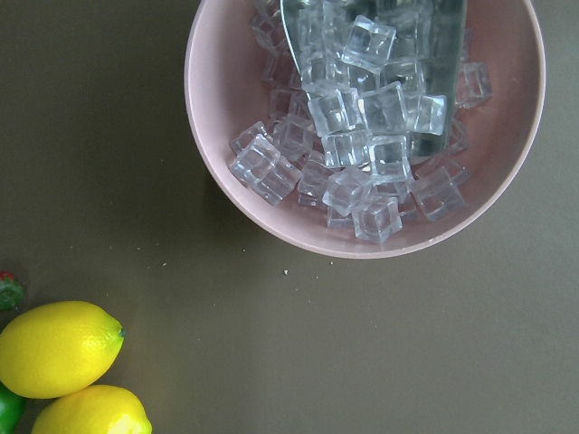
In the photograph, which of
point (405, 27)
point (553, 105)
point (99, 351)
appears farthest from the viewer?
point (553, 105)

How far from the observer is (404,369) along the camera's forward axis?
1.124 feet

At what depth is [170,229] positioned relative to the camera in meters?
0.341

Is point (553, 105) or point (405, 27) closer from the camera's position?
point (405, 27)

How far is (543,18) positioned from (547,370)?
11.05 inches

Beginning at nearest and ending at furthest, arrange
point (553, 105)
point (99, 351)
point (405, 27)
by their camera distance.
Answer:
point (405, 27), point (99, 351), point (553, 105)

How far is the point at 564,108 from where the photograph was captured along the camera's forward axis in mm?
328

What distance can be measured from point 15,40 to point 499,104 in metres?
0.369

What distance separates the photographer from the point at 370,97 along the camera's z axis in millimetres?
243

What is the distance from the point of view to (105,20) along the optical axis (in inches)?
13.12

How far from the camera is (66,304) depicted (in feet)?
1.028

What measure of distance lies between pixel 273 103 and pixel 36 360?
24.5cm

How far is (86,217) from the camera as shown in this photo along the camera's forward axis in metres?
0.342

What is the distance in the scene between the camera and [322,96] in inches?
9.73

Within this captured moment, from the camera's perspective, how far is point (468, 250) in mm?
336

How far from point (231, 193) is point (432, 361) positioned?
22.4 cm

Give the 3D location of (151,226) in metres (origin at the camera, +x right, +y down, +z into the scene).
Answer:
(-0.113, 0.009, 0.341)

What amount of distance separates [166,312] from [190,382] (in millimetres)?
62

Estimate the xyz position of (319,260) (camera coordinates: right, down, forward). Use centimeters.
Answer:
(2.4, 3.7, 34.0)

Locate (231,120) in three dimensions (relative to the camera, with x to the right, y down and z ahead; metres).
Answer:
(-0.041, -0.065, 0.287)

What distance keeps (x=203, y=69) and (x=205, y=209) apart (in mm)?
123

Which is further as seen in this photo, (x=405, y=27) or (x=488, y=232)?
(x=488, y=232)
